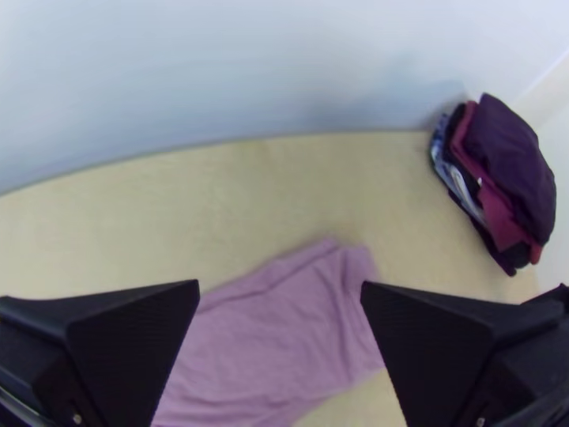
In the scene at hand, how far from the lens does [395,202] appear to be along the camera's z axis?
15.16 inches

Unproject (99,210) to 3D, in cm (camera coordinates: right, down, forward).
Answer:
(-21.5, -0.4, 26.6)

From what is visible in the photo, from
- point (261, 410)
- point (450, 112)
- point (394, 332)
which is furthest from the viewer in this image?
point (450, 112)

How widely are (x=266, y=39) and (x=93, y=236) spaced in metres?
0.300

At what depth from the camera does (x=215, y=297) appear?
0.865 ft

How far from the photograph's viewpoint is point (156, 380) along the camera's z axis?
0.219 feet

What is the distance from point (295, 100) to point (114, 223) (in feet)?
0.991

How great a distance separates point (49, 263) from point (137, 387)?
28.2 centimetres

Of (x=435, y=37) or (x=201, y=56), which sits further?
(x=435, y=37)

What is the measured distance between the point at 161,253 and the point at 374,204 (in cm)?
28.5

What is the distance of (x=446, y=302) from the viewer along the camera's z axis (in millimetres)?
62

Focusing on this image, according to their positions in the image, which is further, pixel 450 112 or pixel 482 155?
pixel 450 112

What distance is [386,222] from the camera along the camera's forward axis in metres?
0.366

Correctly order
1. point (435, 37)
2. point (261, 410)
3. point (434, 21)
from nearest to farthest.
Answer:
point (261, 410)
point (434, 21)
point (435, 37)

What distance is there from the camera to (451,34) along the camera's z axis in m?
0.317

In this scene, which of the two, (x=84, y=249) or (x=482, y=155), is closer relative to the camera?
(x=84, y=249)

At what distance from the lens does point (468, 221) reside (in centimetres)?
42.4

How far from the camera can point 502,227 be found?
363 millimetres

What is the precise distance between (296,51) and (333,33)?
0.174 ft

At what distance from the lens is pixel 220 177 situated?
325mm

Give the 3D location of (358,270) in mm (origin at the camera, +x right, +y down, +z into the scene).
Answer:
(91, 70, 323)

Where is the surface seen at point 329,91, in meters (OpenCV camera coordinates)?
(0.071, -0.190, 0.392)

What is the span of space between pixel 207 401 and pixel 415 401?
0.778 feet
